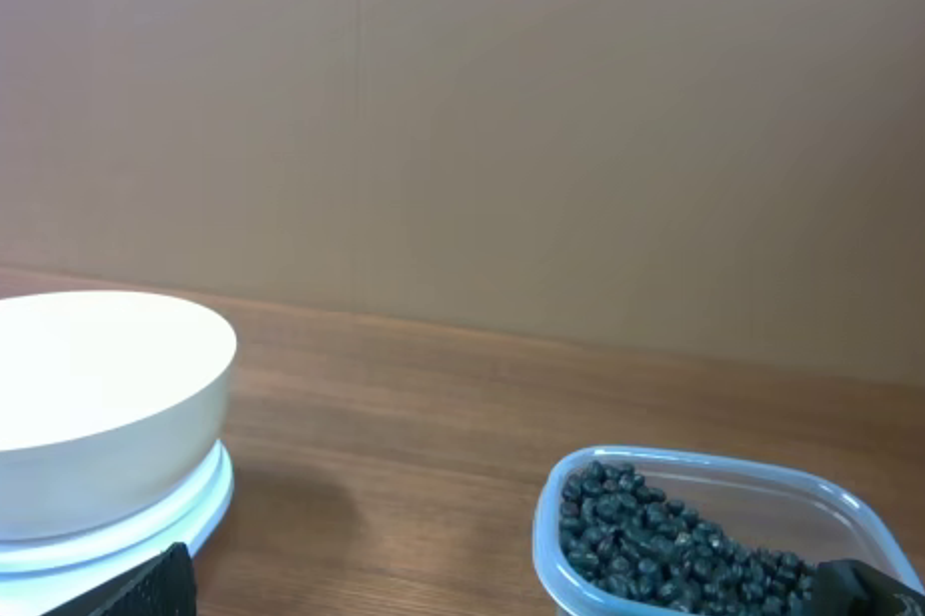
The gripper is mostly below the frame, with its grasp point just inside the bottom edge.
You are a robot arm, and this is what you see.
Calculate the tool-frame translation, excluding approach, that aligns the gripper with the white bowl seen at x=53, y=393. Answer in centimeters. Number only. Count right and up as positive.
(-26.4, -10.3)
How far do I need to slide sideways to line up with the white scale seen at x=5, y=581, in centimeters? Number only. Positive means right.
-22.3
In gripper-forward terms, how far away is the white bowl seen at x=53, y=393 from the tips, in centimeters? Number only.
25.1
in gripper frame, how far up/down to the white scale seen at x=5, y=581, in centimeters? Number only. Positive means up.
-13.8
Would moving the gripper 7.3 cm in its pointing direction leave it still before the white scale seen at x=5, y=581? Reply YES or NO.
YES.
